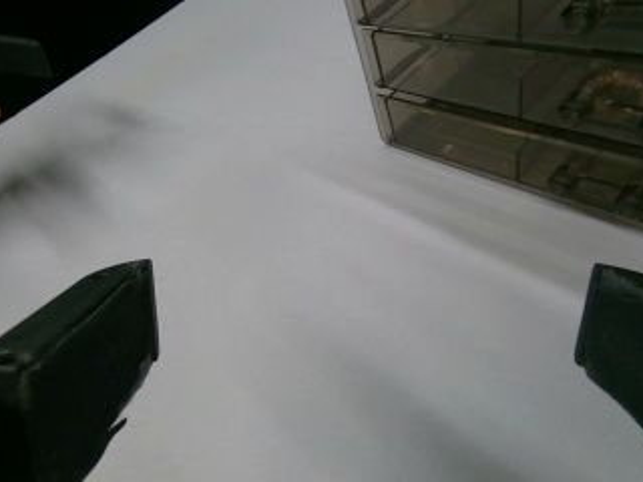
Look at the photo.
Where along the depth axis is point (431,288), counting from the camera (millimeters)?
187

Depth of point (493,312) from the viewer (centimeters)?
17.1

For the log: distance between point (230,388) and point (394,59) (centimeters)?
16.6

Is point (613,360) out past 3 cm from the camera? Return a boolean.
true

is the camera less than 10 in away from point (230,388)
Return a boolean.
true

